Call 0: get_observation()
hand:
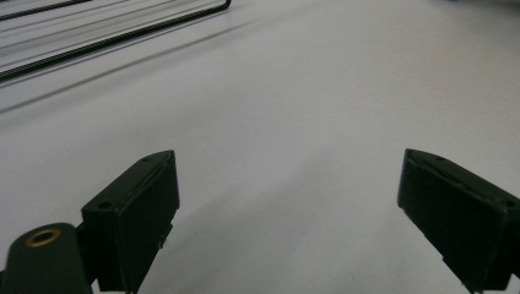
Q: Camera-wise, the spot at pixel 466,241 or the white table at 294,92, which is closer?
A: spot at pixel 466,241
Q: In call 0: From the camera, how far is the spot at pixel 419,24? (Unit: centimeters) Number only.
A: 24.3
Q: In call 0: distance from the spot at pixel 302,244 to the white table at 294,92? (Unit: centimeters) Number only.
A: 9.8
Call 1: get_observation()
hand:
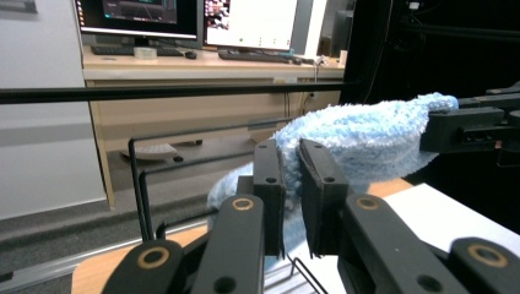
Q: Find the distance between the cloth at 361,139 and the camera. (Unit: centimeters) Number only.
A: 11.0
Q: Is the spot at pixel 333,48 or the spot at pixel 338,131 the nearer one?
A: spot at pixel 338,131
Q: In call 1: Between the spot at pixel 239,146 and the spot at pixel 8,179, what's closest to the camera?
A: spot at pixel 8,179
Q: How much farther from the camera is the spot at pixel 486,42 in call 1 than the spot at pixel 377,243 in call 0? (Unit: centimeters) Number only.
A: 102.5
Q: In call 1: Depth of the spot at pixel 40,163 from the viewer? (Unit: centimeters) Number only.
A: 112.1
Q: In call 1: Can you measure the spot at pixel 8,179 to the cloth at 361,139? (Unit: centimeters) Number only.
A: 146.1
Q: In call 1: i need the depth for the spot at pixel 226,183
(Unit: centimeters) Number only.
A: 12.7
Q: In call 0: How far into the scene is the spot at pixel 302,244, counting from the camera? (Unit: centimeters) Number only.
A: 12.4
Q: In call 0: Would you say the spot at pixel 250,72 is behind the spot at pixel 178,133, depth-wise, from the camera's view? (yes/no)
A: Yes.
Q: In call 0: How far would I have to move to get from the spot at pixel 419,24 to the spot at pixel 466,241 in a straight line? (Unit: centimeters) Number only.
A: 24.1
